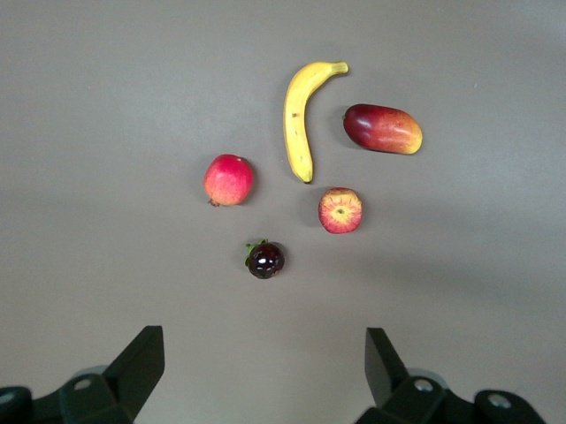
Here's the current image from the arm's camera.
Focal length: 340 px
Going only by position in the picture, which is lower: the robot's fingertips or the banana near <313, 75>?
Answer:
the robot's fingertips
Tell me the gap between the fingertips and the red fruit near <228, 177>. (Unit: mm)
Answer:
378
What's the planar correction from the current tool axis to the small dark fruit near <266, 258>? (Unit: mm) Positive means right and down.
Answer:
-21, 40
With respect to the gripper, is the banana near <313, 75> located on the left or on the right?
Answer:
right
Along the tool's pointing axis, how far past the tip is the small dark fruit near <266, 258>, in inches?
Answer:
15.1
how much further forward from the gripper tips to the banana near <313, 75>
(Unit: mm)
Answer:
369
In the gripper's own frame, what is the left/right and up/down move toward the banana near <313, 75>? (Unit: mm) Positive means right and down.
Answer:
51, -241
